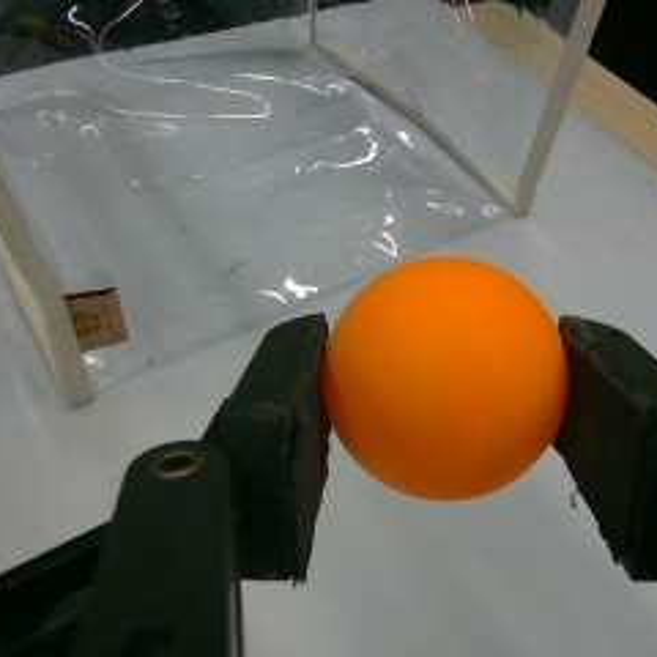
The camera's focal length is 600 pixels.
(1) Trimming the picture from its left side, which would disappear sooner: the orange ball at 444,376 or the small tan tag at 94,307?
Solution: The small tan tag.
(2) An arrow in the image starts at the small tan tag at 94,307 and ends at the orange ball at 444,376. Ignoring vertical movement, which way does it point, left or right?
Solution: Right.
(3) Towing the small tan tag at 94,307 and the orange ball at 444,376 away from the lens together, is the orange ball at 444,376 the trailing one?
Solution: Yes.
